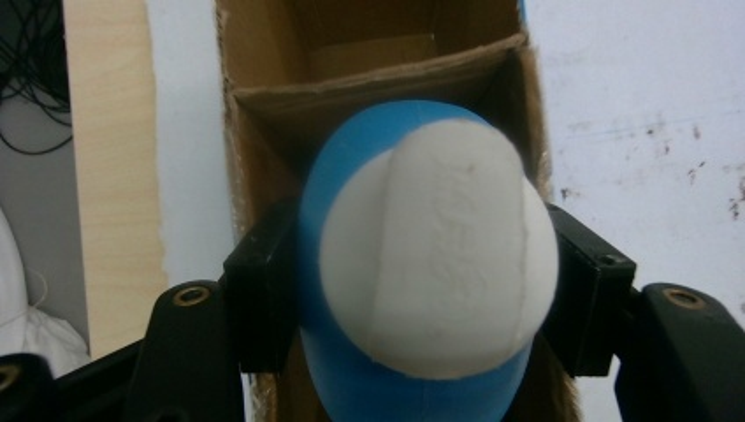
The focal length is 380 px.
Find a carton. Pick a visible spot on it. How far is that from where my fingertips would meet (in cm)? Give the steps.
Where the fingertips would meet: pixel (405, 236), depth ≈ 11.4 cm
Carton: pixel (324, 57), depth ≈ 28.6 cm
Forward = object depth - fingertip depth = 28.6 - 11.4 = 17.2 cm
Right of the fingertips ≈ -4.6 cm
Down from the fingertips ≈ -12.3 cm
Distance = √(forward² + right² + down²) = √(17.2² + (-4.6)² + (-12.3)²) = 21.6 cm
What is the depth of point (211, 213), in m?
0.296
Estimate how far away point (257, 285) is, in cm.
7.4
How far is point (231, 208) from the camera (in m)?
0.294
